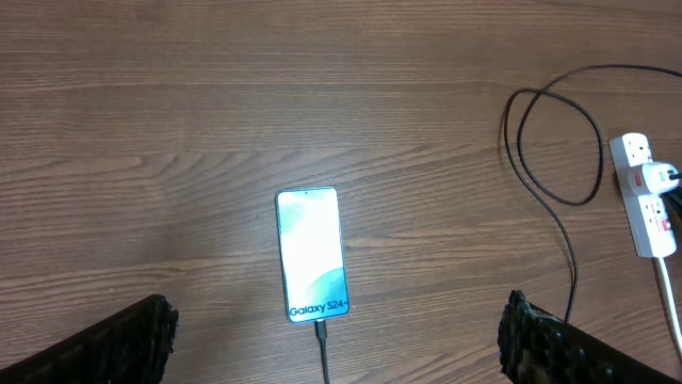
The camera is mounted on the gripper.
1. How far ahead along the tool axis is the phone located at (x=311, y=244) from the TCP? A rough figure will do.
28 centimeters
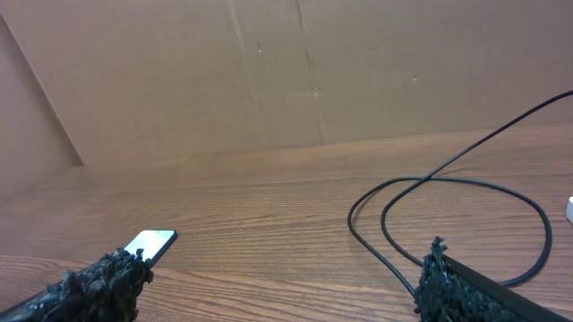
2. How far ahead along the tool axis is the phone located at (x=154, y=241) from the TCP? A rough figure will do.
28 centimeters
